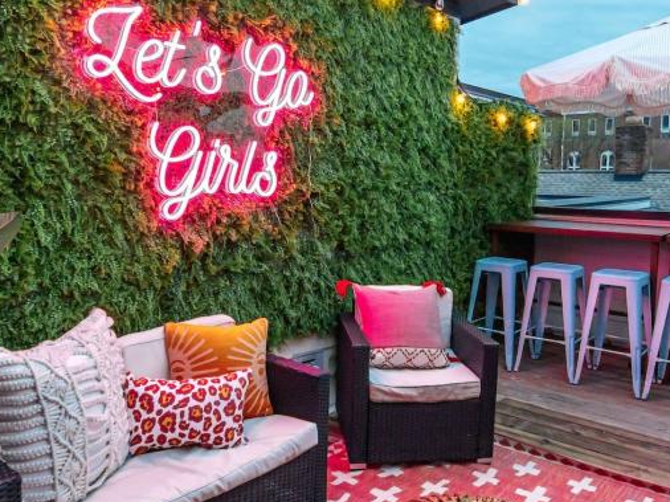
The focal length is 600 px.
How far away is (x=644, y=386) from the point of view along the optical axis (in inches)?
157

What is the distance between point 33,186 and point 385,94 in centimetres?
230

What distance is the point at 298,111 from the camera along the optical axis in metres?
3.55

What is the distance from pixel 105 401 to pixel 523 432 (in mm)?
2389

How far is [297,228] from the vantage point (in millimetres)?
3616

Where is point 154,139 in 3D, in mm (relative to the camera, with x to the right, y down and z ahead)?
(-843, -529, 2911)

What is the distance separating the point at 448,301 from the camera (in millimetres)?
3504

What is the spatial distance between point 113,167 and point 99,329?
2.43 feet

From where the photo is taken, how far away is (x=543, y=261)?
545cm

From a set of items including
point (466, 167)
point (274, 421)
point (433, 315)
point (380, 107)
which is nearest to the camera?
point (274, 421)

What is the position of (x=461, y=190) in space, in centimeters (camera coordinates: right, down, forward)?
(102, -49, 473)

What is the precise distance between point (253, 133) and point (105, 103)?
32.5 inches

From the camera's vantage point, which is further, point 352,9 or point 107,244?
point 352,9

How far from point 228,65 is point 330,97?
74 cm

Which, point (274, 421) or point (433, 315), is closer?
point (274, 421)

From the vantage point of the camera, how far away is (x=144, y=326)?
2968 millimetres

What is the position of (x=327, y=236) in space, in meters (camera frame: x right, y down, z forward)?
(-0.03, -0.10, 3.79)

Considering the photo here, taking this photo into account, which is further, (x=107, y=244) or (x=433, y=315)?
(x=433, y=315)

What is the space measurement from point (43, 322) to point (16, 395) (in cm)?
77

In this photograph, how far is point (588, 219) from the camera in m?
5.22

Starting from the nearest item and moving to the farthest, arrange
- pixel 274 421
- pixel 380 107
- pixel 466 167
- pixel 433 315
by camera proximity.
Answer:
pixel 274 421 < pixel 433 315 < pixel 380 107 < pixel 466 167

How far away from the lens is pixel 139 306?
294 centimetres

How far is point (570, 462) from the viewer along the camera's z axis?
10.2ft
